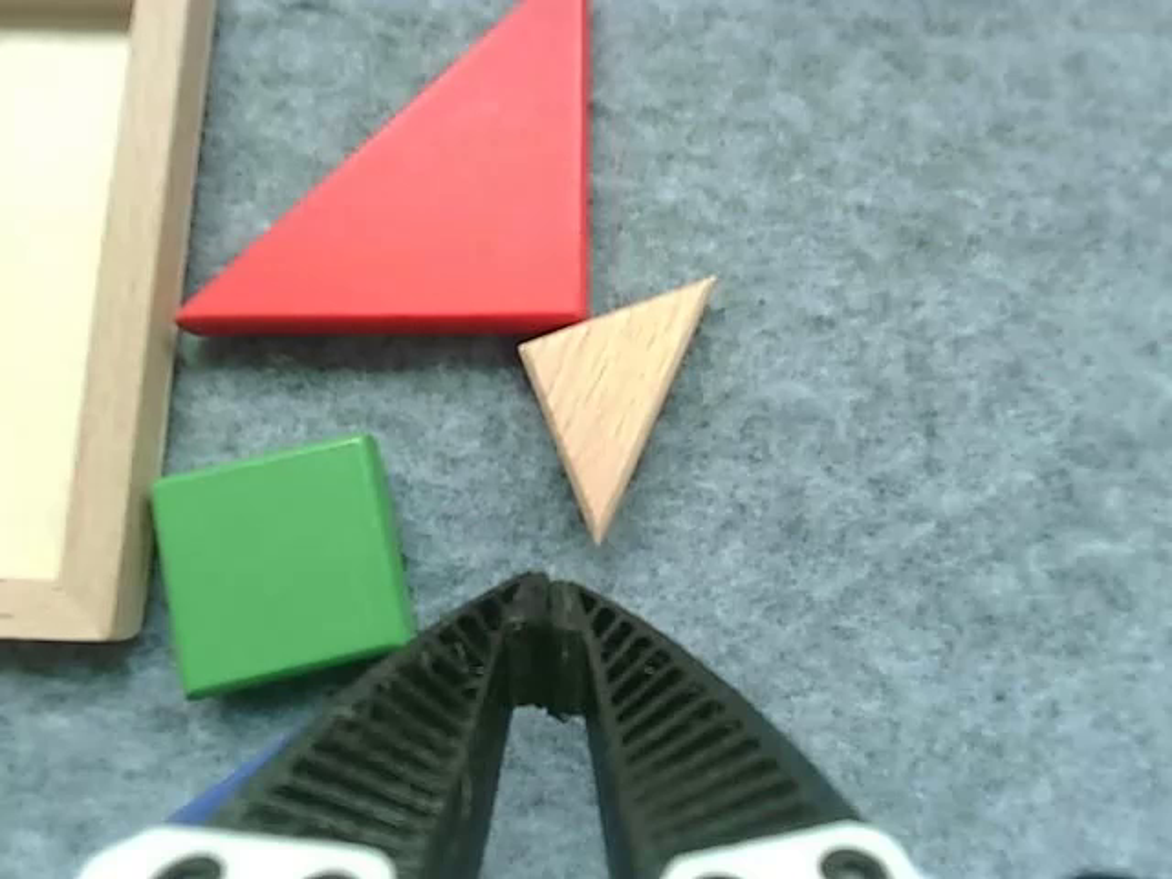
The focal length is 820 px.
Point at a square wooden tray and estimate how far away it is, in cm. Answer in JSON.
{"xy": [103, 77], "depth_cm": 14.8}
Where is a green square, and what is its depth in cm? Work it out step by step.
Location: (279, 544)
Endpoints: (168, 590), (395, 541)
Apparent size = √((395 - 168)² + (590 - 541)²) = 232 px
Actual size ≈ 3.5 cm
Depth = focal length · actual size / apparent size = 820 · 3.5 / 232 = 12.4 cm
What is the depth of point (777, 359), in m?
0.143
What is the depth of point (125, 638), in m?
0.130
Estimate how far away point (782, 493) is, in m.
0.139
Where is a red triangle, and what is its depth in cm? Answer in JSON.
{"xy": [449, 227], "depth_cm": 13.6}
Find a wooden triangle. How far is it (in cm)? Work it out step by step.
Location: (605, 370)
Endpoints: (521, 351), (658, 411)
Apparent size = √((658 - 521)² + (411 - 351)²) = 150 px
Actual size ≈ 2.4 cm
Depth = focal length · actual size / apparent size = 820 · 2.4 / 150 = 13.1 cm
